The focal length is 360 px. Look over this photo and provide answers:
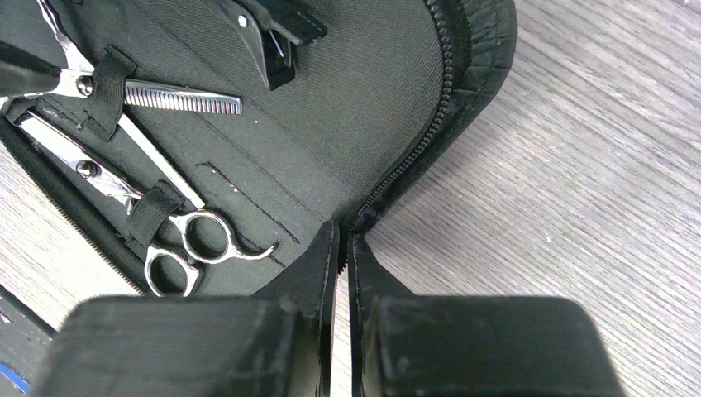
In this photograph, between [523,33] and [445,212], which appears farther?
[445,212]

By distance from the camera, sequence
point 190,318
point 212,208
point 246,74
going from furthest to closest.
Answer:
point 212,208, point 246,74, point 190,318

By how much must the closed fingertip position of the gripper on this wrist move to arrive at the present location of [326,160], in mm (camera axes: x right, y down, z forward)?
(-7, -32, -8)

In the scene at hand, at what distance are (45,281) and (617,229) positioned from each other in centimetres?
30.4

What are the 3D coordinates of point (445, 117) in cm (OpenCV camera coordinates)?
(3.1, -2.8, 12.0)

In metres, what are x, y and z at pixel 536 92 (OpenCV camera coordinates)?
(0.062, -0.037, 0.120)

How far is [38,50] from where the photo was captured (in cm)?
16.5

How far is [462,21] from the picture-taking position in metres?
0.112

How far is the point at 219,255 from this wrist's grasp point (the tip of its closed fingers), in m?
0.061

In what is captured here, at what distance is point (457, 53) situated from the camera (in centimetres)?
11.5

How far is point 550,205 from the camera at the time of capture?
128 mm

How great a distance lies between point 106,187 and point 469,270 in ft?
0.560

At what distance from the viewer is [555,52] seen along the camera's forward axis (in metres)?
0.116

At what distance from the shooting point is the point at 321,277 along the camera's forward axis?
9.3cm

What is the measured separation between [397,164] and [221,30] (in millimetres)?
85

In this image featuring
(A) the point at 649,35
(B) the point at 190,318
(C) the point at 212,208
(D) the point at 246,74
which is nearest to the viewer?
(B) the point at 190,318

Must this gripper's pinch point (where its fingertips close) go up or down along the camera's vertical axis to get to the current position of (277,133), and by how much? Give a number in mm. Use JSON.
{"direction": "up", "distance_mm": 43}

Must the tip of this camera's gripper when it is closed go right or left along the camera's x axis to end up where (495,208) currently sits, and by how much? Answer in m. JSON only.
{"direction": "right", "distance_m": 0.057}

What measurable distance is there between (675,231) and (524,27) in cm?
8.5

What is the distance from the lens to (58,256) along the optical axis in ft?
0.695

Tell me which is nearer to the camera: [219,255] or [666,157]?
[666,157]

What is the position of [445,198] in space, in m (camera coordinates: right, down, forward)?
(0.036, -0.001, 0.138)

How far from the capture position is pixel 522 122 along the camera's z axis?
0.407ft

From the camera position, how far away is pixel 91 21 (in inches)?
6.02

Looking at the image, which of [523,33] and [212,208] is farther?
[212,208]

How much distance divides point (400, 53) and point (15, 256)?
10.45 inches
